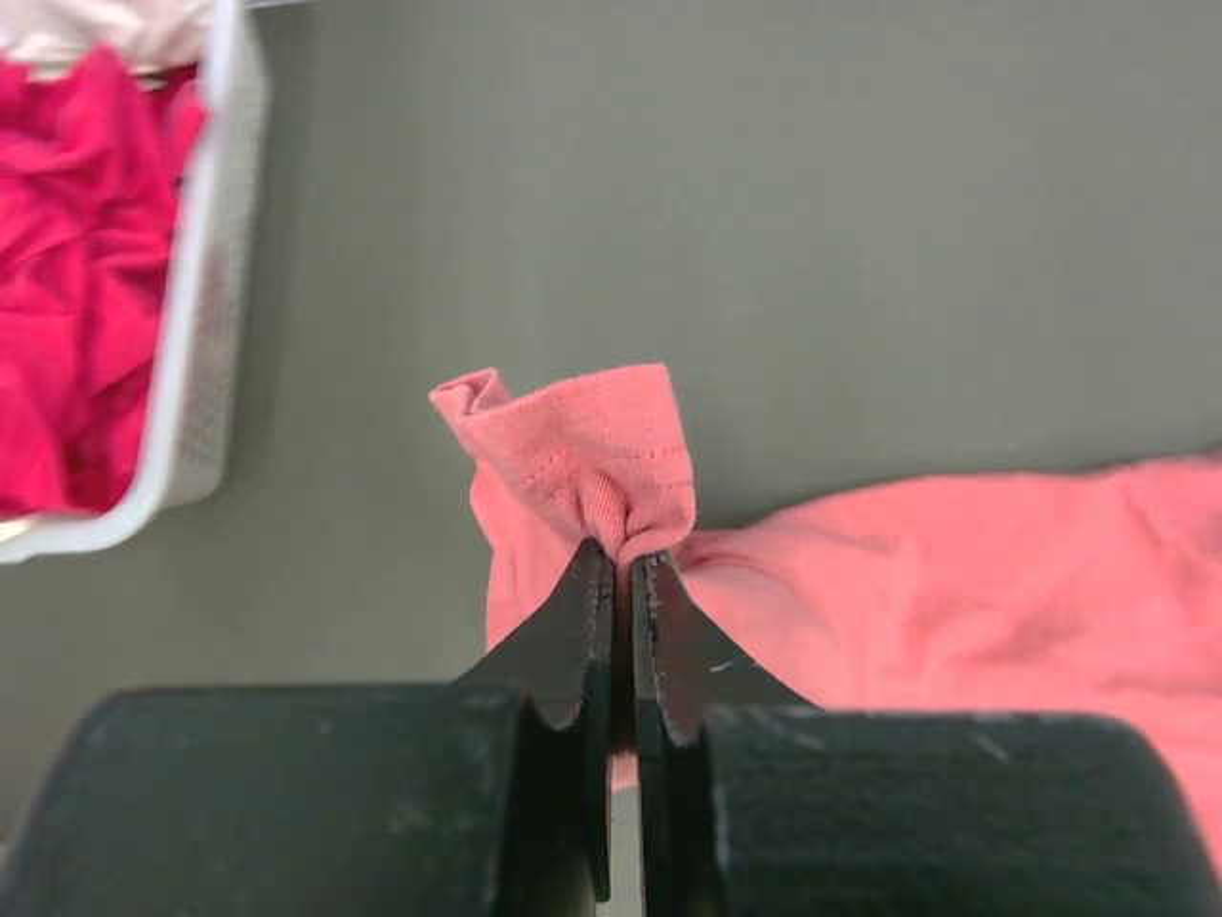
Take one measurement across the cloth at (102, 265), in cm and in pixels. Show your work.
Actual span ≈ 20.4 cm
Endpoints: (102, 48), (102, 511)
Apparent span = 511 − 48 = 463 px
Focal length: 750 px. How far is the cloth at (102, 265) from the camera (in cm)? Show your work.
Depth = focal length × actual span / apparent span = 750 × 20.4 / 463 = 33.0 cm
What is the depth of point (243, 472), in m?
0.432
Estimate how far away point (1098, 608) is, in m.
0.377
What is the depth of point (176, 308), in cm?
33.9
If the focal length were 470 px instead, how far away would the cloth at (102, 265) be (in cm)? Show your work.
Depth = focal length × actual span / apparent span = 470 × 20.4 / 463 = 20.7 cm
